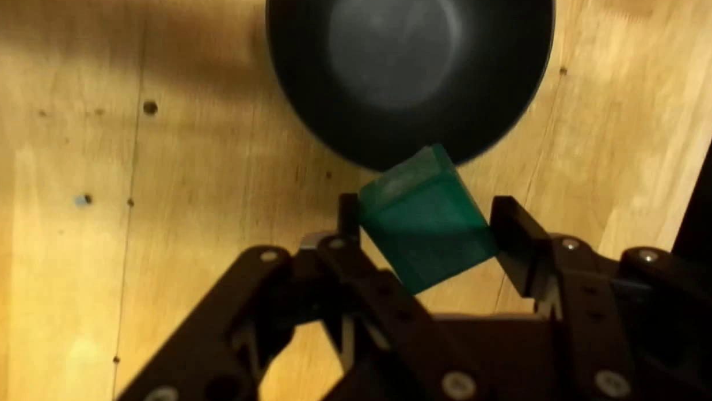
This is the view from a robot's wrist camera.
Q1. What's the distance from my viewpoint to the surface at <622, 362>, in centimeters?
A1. Roughly 7.1 cm.

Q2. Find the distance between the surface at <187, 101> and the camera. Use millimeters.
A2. Around 317 mm.

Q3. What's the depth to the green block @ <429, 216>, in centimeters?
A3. About 15.0 cm.

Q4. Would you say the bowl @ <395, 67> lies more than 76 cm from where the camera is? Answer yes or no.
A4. No.

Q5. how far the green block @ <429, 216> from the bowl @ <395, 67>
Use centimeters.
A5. About 20.3 cm apart.

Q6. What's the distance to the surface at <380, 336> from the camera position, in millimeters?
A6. About 82 mm.

